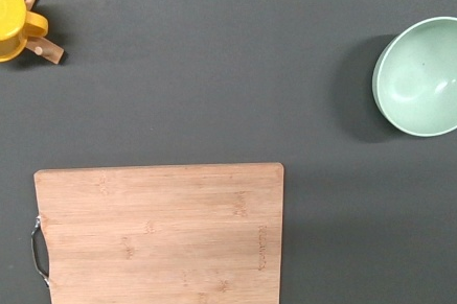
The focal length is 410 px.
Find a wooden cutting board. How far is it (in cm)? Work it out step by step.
Position in the image: (165, 244)
Opposite edges: (47, 249), (280, 242)
Size in the image = sqrt((280 - 47)^2 + (249 - 242)^2) = 233 px
Actual size ≈ 32.5 cm
Depth = focal length * actual size / size in the image = 410 * 32.5 / 233 = 57.2 cm
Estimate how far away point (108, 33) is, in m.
0.501
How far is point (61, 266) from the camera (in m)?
0.573
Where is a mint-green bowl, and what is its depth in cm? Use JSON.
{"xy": [435, 72], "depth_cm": 50.5}
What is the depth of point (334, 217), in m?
0.565
